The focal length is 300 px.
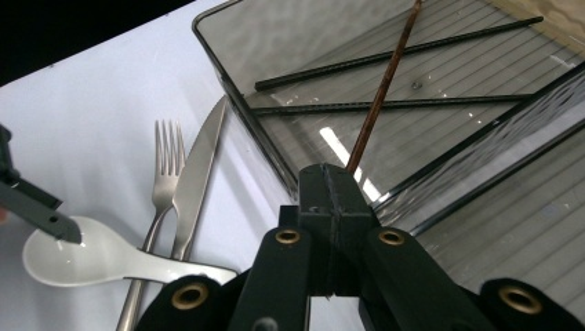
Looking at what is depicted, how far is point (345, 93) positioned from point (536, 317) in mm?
204

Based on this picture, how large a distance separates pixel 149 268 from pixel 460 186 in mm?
197

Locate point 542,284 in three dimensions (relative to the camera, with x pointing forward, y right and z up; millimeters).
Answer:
(158, 133, -63)

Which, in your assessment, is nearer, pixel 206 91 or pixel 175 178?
pixel 175 178

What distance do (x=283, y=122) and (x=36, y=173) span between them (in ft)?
0.676

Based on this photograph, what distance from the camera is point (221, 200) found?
20.9cm

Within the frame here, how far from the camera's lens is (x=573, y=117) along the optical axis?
0.201 metres

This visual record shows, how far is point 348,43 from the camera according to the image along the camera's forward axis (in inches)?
10.32

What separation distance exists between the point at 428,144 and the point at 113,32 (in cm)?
37.7

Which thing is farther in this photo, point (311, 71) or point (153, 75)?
point (153, 75)

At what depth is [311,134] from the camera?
0.222 m

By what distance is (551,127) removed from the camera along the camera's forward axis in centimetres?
19.9

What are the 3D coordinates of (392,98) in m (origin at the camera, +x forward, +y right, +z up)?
(0.227, 0.076, 0.051)

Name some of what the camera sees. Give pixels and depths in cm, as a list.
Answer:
- knife (196, 177): 21.4 cm
- brown chopstick (381, 94): 21.9 cm
- fork (163, 171): 22.2 cm

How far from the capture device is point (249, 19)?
20.1 centimetres

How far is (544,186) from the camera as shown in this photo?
0.599ft

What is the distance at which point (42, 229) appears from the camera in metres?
0.131
